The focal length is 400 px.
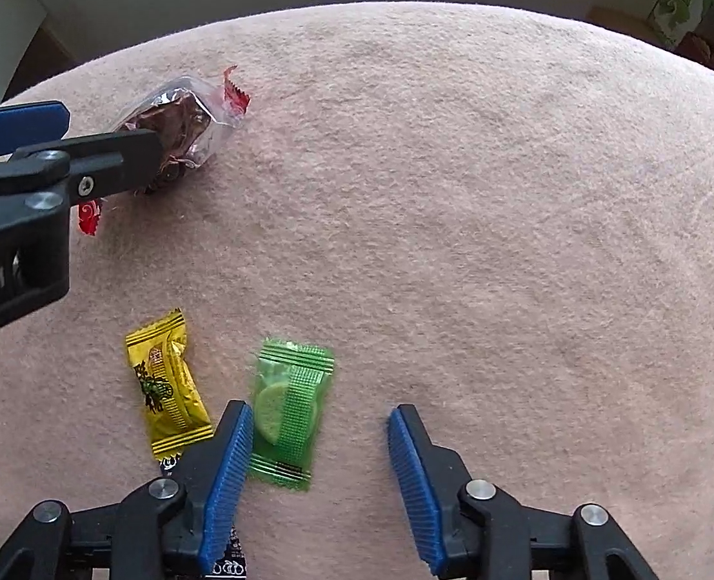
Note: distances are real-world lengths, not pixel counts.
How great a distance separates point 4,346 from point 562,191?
0.25 meters

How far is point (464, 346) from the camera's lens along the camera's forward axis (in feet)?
0.41

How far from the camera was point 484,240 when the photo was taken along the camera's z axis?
13.3cm

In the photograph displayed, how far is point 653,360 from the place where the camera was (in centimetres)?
12.0

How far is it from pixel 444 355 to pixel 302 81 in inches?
4.83

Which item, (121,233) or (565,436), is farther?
(121,233)

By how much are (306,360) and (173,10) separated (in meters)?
0.67

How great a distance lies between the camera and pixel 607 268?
0.425 feet

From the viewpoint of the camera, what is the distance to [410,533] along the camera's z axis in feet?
0.36

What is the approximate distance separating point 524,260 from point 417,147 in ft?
0.19

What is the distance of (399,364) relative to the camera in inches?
4.87

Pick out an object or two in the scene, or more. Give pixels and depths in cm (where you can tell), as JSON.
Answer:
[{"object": "black packet", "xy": [224, 564]}, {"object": "yellow packet", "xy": [166, 390], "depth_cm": 11.4}, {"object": "green packet", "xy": [292, 415], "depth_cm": 11.8}]

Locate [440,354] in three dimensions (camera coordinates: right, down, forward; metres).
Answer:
(0.027, 0.020, 0.124)

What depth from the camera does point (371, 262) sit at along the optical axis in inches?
5.19

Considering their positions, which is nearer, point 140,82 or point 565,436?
point 565,436

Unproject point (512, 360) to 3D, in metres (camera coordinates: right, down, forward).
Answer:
(0.052, 0.022, 0.123)

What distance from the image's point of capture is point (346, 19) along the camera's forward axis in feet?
0.52
